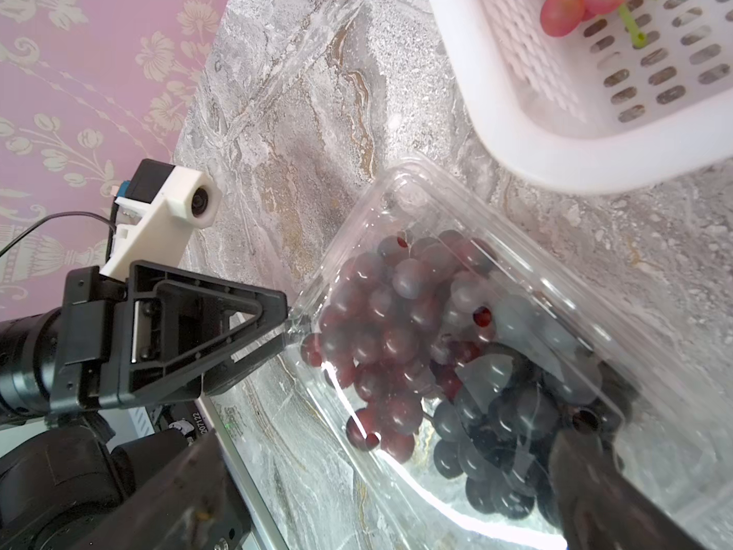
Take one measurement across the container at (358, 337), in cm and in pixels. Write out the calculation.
Real size: about 18.9 cm
Opposite edges: (400, 532), (591, 291)
Size in the image = sqrt((591 - 400)^2 + (532 - 291)^2) = 308 px
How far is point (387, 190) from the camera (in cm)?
25.2
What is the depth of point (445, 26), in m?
0.12
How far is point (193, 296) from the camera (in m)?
0.22
